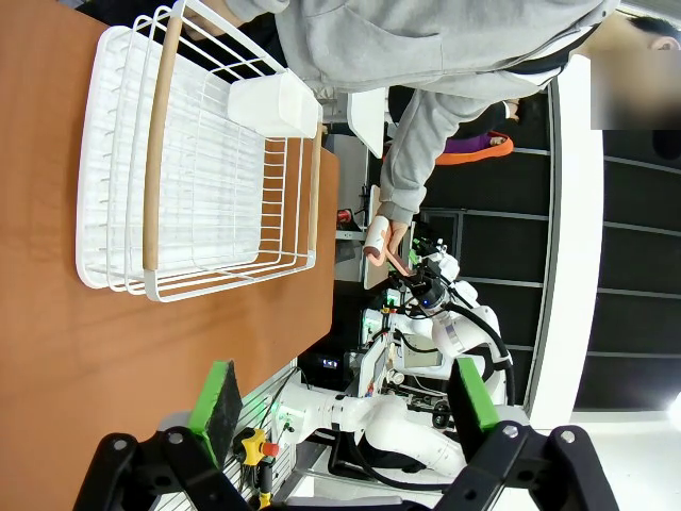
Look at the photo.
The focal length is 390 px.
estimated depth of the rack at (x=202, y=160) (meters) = 0.57
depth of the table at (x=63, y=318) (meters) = 0.34
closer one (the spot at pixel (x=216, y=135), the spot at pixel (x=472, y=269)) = spot at pixel (x=216, y=135)
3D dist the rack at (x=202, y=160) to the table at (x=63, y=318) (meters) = 0.33
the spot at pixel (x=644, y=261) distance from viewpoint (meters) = 2.91
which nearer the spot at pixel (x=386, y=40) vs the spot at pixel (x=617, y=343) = spot at pixel (x=386, y=40)
